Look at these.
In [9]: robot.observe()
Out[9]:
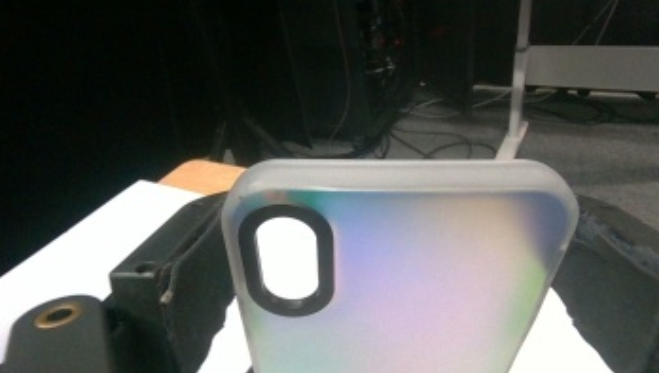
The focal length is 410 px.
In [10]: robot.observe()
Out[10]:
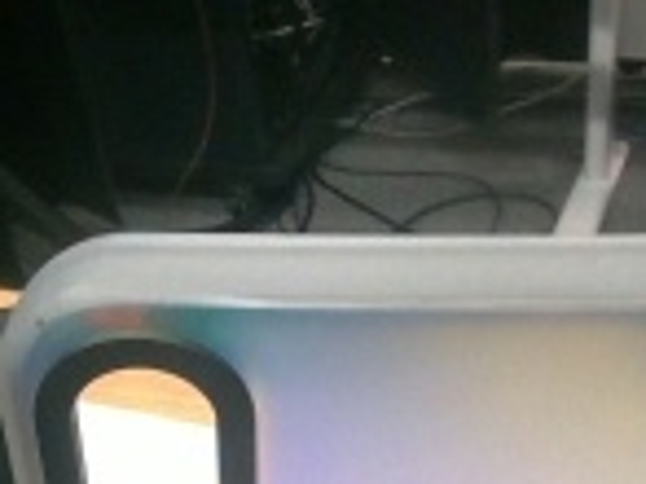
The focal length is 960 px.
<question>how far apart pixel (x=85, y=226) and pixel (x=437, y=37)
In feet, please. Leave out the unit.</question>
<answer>2.5</answer>
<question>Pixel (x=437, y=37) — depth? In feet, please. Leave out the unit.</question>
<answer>6.1</answer>
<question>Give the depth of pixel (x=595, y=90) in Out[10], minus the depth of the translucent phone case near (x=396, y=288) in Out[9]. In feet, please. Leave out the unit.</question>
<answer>5.2</answer>
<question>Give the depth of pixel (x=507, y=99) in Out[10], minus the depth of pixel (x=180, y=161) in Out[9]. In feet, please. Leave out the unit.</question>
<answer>1.7</answer>
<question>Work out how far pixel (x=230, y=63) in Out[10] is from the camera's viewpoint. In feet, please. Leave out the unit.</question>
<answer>5.3</answer>
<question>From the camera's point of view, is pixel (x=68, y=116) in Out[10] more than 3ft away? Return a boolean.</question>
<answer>True</answer>
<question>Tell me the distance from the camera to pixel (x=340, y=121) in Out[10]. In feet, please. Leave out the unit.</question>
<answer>6.9</answer>
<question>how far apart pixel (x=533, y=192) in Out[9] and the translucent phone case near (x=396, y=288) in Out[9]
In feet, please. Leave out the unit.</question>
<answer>0.1</answer>
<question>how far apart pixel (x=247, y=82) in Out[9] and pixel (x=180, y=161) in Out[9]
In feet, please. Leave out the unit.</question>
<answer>1.3</answer>
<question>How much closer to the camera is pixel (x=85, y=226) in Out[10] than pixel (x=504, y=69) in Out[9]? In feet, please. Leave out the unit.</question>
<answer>0.9</answer>
